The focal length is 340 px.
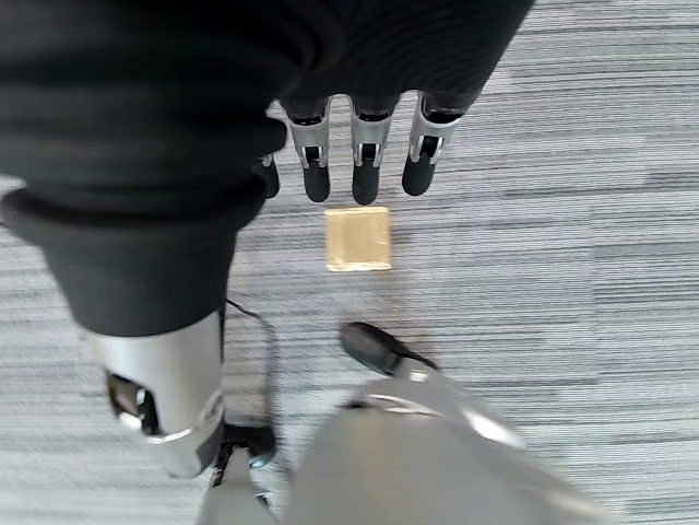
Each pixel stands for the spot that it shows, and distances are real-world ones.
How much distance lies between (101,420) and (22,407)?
158mm

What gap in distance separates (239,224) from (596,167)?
2.255ft

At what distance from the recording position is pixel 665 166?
0.556 meters

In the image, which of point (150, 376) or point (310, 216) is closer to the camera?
point (150, 376)

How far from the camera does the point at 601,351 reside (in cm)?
57.1

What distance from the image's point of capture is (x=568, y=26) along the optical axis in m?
0.547

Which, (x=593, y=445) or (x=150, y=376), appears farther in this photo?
(x=593, y=445)

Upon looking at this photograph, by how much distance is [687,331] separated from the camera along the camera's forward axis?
56.3cm

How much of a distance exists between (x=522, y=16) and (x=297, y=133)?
95mm

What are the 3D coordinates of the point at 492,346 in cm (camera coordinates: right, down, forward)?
(26.7, 11.3, 57.6)

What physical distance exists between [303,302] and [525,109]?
0.483 m

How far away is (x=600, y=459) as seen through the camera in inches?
22.77

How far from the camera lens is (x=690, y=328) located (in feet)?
1.843

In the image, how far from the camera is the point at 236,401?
1.959ft

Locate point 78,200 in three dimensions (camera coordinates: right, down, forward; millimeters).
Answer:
(-39, -12, 53)

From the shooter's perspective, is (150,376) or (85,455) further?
(85,455)

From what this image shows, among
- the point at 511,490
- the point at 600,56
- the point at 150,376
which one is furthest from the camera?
the point at 600,56

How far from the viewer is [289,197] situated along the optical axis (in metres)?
0.567

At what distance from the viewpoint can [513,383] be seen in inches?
22.70

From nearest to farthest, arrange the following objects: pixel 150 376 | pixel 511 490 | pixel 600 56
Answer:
pixel 150 376 < pixel 511 490 < pixel 600 56

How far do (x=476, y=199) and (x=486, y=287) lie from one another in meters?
0.146

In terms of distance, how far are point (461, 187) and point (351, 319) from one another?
0.943 feet

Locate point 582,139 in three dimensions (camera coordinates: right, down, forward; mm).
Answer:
(410, -227, 564)
